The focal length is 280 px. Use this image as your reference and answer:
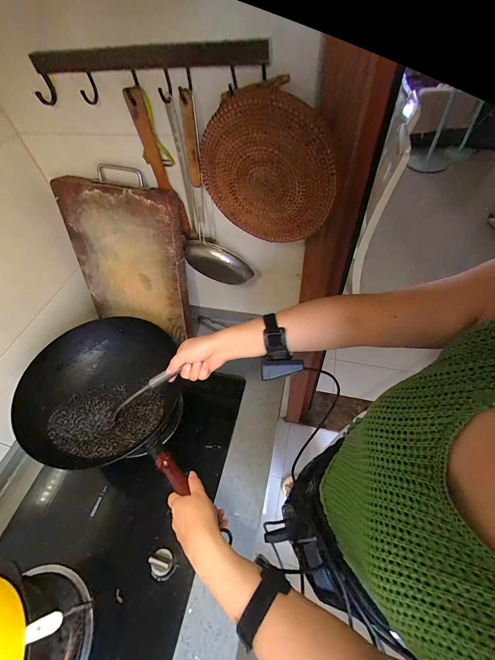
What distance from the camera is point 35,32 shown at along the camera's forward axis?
44.3cm

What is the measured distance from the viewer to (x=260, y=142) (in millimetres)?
407

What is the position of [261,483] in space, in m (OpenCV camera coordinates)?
(0.030, 0.332, 0.615)

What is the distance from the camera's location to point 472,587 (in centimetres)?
19.4

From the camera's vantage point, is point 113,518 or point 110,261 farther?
point 110,261

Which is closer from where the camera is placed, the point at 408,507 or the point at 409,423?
the point at 408,507

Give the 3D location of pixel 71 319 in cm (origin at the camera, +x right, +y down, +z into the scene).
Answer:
(-46.1, -2.7, 74.5)

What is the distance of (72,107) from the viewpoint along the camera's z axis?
507mm

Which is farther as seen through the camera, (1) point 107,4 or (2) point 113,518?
(2) point 113,518

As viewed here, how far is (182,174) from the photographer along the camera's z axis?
0.539 m

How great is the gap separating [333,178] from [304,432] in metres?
1.237

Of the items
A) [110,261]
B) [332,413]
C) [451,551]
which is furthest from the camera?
[332,413]

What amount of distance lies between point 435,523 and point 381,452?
0.077m

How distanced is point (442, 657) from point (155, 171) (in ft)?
2.377

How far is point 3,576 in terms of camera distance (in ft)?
1.382

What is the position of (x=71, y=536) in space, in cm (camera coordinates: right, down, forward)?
(-35.5, 41.7, 57.4)

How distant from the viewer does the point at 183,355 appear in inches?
18.93

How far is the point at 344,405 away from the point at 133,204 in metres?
1.288

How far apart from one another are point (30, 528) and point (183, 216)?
0.714 meters

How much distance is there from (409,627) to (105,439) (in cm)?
56.5

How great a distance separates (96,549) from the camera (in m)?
0.575

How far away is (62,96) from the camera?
0.497m

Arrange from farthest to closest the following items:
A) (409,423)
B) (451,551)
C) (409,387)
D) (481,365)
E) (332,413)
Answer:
(332,413) → (409,387) → (409,423) → (481,365) → (451,551)
